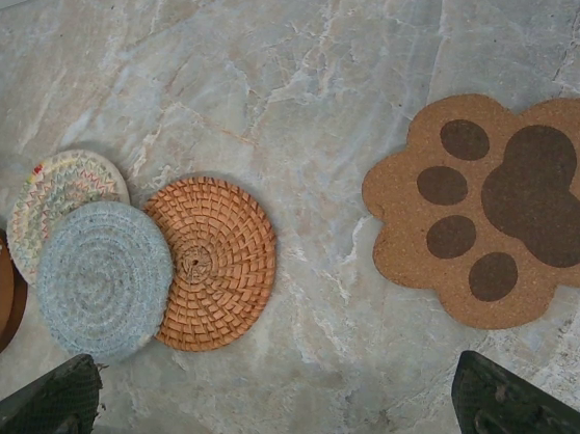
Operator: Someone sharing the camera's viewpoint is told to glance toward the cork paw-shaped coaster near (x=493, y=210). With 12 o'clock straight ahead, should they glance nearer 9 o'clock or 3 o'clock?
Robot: 3 o'clock
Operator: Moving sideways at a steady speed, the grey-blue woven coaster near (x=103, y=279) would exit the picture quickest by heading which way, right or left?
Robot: left
